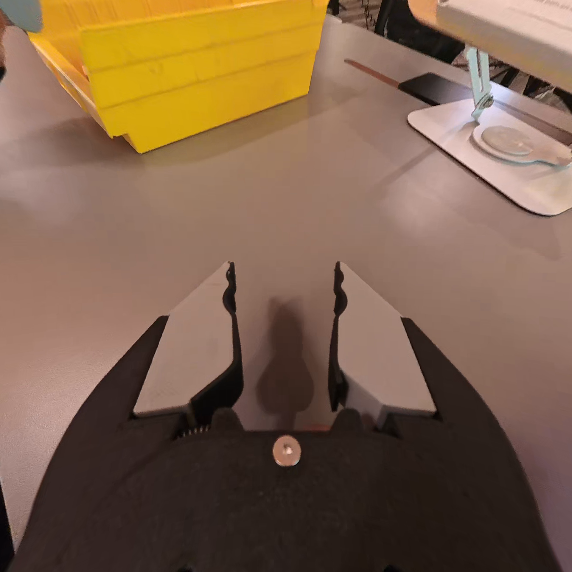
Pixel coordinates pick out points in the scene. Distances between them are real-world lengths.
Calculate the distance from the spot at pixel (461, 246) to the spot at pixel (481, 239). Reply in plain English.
Roughly 2.7 centimeters in a straight line.
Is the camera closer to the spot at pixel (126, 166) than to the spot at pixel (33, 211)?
No.
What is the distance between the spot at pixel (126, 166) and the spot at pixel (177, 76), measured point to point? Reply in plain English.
Best guess: 10.4 centimeters.
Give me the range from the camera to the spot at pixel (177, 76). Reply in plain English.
23.7 centimeters.
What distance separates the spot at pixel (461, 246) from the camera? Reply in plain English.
The depth is 22.9 centimeters.
